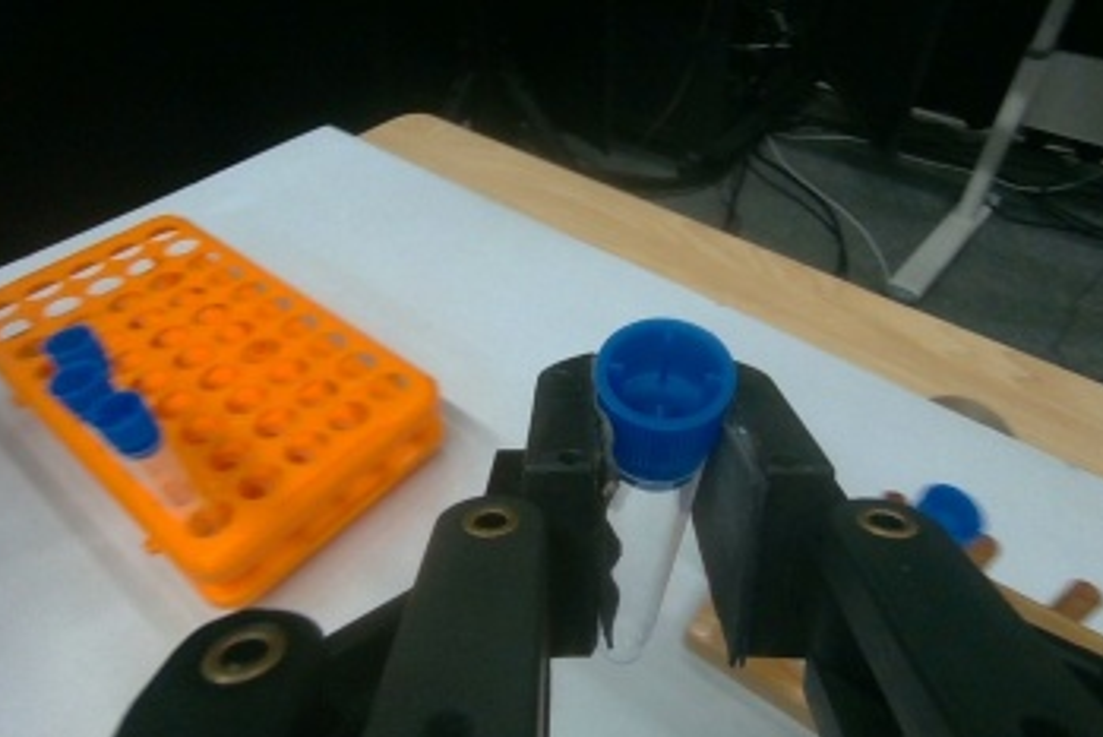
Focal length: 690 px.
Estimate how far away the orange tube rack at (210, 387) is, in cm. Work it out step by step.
Real size ~ 12.4 cm
Opposite edges: (95, 473), (297, 292)
Size in the image = sqrt((297 - 95)**2 + (473 - 292)**2) = 271 px
Distance = focal length * real size / size in the image = 690 * 12.4 / 271 = 31.6 cm
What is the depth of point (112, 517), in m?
0.320
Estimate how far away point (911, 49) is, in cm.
142.7
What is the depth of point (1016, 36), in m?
1.701
